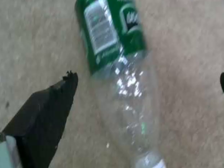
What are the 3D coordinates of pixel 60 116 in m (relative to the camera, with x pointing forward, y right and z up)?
(0.098, -0.027, -0.013)

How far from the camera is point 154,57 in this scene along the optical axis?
0.221 meters

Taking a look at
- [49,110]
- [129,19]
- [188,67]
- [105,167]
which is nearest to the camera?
[49,110]

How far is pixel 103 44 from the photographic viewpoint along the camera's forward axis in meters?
0.160

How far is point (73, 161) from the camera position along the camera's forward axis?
0.189 m

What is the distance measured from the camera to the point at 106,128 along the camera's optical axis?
0.649 ft

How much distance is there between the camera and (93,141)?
0.195 m

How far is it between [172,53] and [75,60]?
124 millimetres

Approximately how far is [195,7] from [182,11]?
0.95 inches

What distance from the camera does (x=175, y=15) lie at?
235mm

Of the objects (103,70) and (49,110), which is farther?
(103,70)

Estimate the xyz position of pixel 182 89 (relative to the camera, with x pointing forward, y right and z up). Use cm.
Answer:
(21.8, 9.2, -0.6)

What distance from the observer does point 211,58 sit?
231 mm

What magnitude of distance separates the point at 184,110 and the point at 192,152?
0.040 m

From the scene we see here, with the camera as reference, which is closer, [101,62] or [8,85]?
[101,62]

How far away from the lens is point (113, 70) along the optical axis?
16.1cm

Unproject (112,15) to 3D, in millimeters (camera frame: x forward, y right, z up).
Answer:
(157, 1, 46)

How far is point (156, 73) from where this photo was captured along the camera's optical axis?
0.218 meters

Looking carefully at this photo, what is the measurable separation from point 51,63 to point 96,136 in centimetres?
7.9

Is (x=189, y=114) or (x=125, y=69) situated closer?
(x=125, y=69)

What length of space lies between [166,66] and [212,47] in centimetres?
7.8

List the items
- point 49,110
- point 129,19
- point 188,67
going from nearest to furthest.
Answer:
point 49,110
point 129,19
point 188,67

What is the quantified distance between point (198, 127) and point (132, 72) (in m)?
0.117
